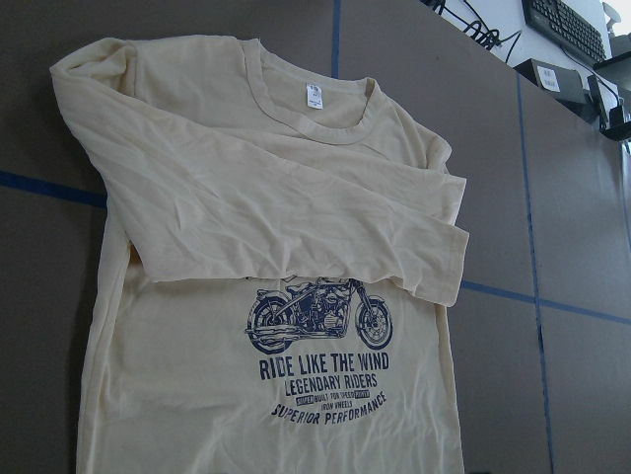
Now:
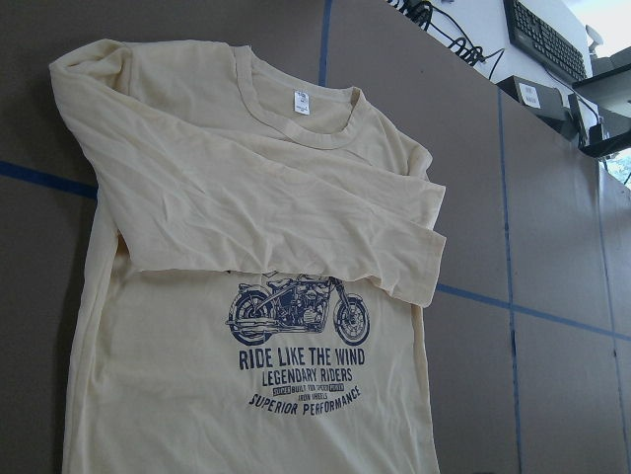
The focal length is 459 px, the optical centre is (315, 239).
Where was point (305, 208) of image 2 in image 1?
[322, 208]
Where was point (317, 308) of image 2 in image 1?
[338, 312]
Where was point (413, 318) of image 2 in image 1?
[437, 318]
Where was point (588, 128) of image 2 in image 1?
[608, 111]
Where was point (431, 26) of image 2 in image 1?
[445, 10]
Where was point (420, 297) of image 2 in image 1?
[444, 296]
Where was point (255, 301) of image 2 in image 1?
[274, 308]
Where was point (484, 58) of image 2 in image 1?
[500, 42]
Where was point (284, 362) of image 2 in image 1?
[305, 371]
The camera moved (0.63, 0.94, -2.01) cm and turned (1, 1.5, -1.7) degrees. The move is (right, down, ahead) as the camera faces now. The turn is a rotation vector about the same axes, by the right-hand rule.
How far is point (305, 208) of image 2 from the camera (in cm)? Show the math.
In image 1: (322, 208)
Lens distortion: small
With the camera's turn undone = (322, 208) rotated by (-1, -1.5, 1.7) degrees = (311, 216)
Shift in y = 216 − 208 = 8 px, too small to triangulate
Estimated depth ≈ 47.9 cm
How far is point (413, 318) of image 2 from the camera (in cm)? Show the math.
In image 1: (437, 318)
Lens distortion: small
With the camera's turn undone = (437, 318) rotated by (-1, -1.5, 1.7) degrees = (422, 329)
Shift in y = 329 − 318 = 11 px
Pixels from centre = 329 − 239 = 90 px
Depth = (focal length × move down − pixels from centre × move ahead) / shift = (459 × 0.94 − 90 × (-2.01)) / 11 = (431.46 − (-180.9)) / 11 = 612.36 / 11 = 55.7 cm
